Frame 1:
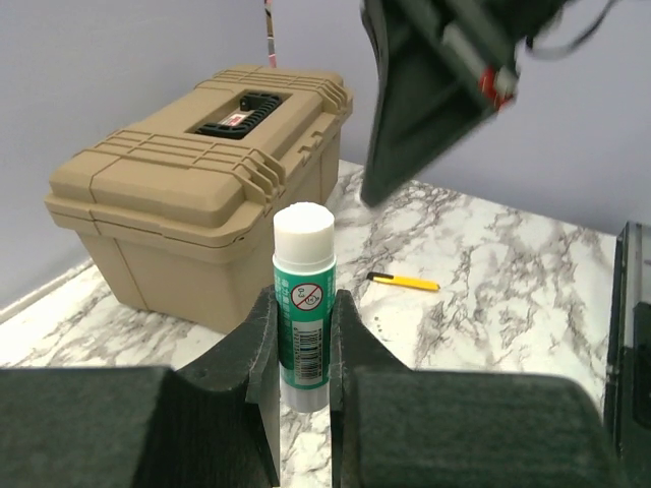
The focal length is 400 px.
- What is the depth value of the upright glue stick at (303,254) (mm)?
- About 112 mm.
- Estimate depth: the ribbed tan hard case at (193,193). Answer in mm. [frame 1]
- About 378 mm.
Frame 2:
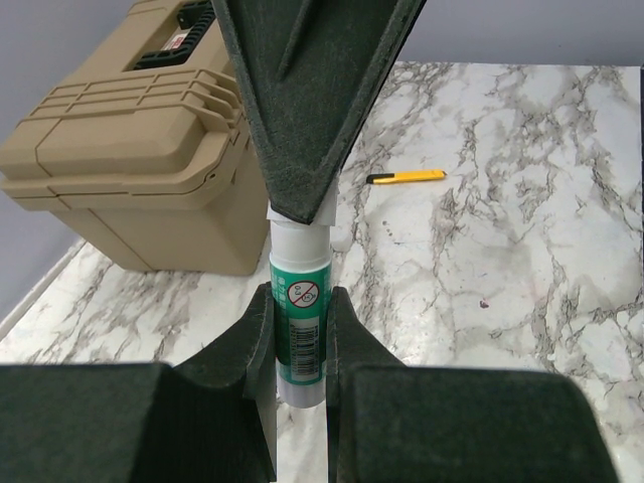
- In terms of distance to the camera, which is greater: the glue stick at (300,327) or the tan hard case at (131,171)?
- The tan hard case.
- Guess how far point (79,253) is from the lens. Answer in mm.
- About 590 mm.
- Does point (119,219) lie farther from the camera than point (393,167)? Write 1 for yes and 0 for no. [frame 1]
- 1
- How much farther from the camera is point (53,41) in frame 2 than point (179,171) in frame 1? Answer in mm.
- 132 mm.
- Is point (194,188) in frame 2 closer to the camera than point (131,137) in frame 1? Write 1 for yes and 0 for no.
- 1
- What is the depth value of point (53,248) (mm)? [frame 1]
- About 598 mm.
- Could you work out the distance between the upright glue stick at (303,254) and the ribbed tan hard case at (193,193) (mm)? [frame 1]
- About 297 mm.
